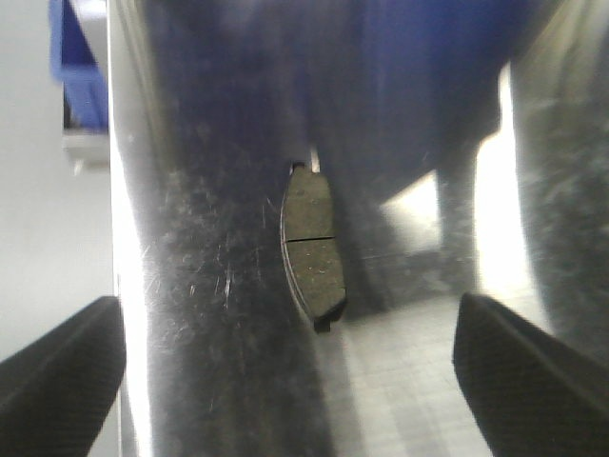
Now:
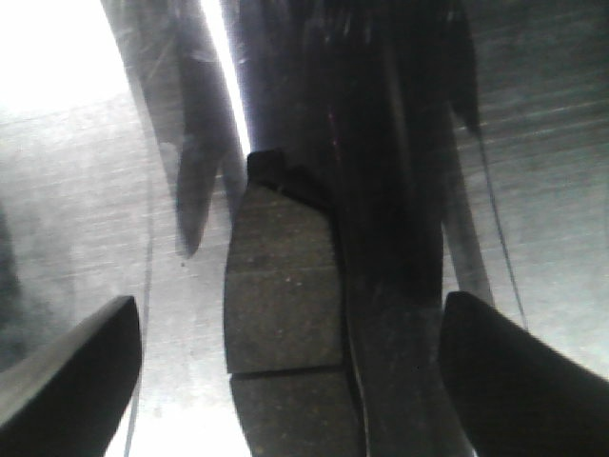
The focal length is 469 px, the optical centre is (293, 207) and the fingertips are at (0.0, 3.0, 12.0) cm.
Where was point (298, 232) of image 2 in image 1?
[315, 183]
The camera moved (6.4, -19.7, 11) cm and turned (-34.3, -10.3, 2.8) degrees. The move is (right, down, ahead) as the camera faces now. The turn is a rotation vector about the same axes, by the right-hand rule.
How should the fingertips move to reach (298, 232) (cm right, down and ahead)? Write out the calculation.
Same point in image 1: (315, 183)
Lens distortion: small
Corrected for the turn = (315, 183) rotated by (34.3, 10.3, -2.8) degrees = (411, -160)
Shift in y = -160 - 232 = -392 px
Pixels from centre = -160 - 207 = -367 px
Depth = (focal length · move down - pixels from centre · move ahead) / shift = (469 · (-19.7) - (-367) · 11) / (-392) = (-9239.3 - (-4037)) / (-392) = -5202.3 / (-392) = 13.3 cm
Right of the camera = (x - centre x) · depth / focal length = (298 - 293) · 13.3 / 469 = 0.1 cm
Down from the camera = (y - centre y) · depth / focal length = (232 - 207) · 13.3 / 469 = 0.7 cm
Offset = (right, down, depth) - fingertips = (0.1, 0.7, 13.3) - (0.0, 3.0, 12.0) = (0.1, -2.3, 1.3) cm
Between the fingers? no
